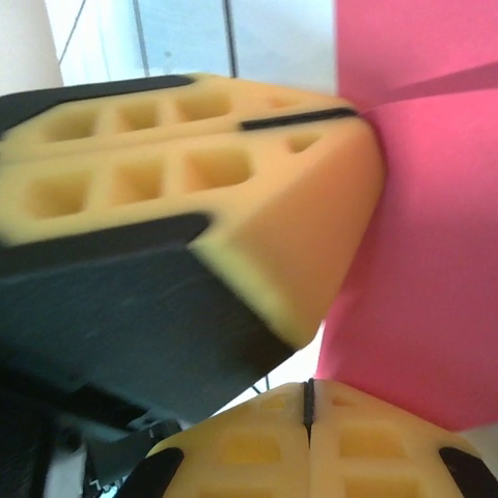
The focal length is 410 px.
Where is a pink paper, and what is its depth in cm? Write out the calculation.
Pixel: (481, 310)
Endpoints: (475, 91), (475, 424)
Apparent span = 424 − 91 = 333 px
Actual span ≈ 5.6 cm
Distance from the camera = focal length × actual span / apparent span = 410 × 5.6 / 333 = 6.9 cm
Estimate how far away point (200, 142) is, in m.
0.065
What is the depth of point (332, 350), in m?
0.102
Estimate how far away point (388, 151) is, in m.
0.075
